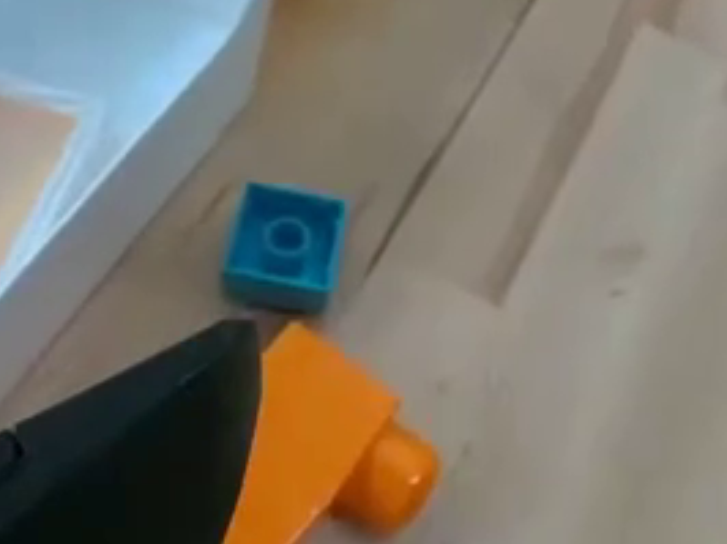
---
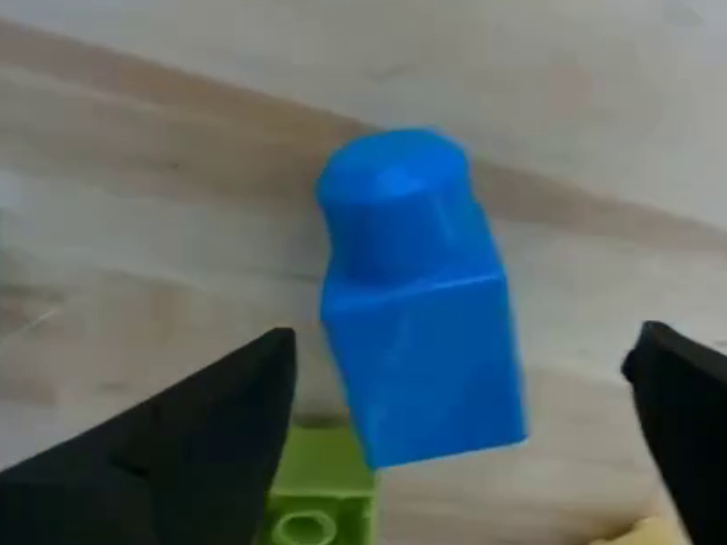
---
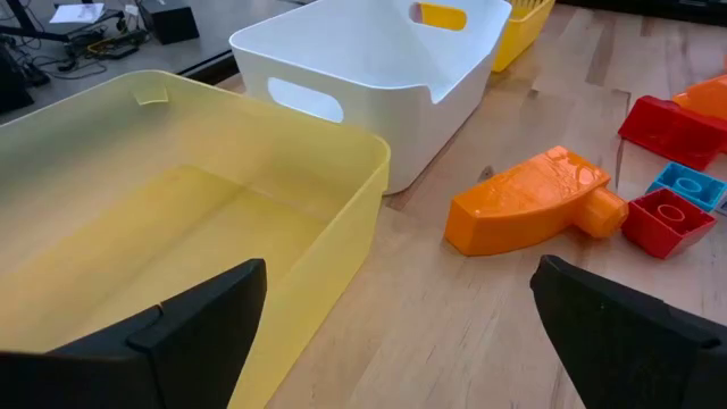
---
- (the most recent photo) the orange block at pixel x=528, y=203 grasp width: 0.050 meters
